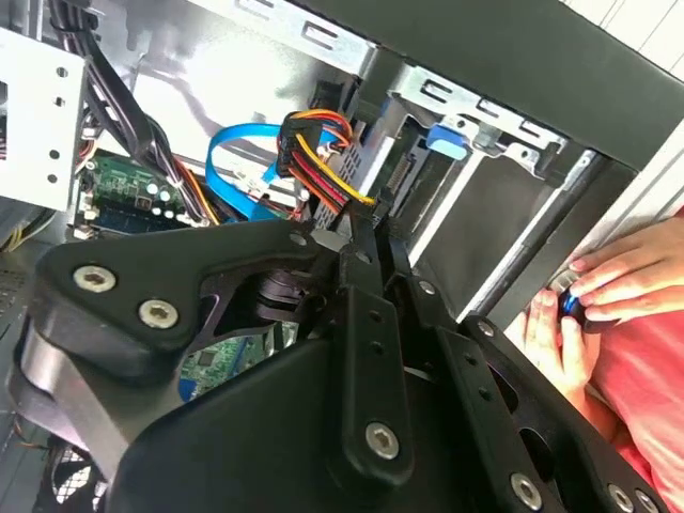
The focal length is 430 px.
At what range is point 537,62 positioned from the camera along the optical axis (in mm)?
153

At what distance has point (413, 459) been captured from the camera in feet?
0.214

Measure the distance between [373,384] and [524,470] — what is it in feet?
0.097

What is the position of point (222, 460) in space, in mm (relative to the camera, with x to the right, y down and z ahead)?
(-17, 29, 59)

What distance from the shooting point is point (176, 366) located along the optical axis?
73mm

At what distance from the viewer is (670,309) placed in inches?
16.46

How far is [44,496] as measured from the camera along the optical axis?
332 millimetres

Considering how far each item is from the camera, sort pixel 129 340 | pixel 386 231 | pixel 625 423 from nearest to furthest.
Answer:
pixel 129 340 → pixel 386 231 → pixel 625 423

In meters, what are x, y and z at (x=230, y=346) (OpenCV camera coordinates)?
(-0.113, 0.096, 0.434)

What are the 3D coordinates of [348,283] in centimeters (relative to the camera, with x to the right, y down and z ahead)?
(0.2, 0.8, 11.0)

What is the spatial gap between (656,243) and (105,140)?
1.683 feet

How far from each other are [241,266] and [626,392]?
0.659 metres

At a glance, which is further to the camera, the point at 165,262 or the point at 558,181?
the point at 558,181

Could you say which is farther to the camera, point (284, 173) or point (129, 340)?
point (284, 173)

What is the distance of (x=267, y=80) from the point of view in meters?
0.309

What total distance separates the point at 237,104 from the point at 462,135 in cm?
19.5

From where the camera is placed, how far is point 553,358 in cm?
47.6

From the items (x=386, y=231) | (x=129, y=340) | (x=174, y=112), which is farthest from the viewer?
(x=174, y=112)

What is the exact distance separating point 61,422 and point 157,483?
0.129ft

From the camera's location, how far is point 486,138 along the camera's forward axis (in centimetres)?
18.5

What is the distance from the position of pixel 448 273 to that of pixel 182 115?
0.226 meters

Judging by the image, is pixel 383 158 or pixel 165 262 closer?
pixel 165 262

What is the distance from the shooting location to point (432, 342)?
0.105m
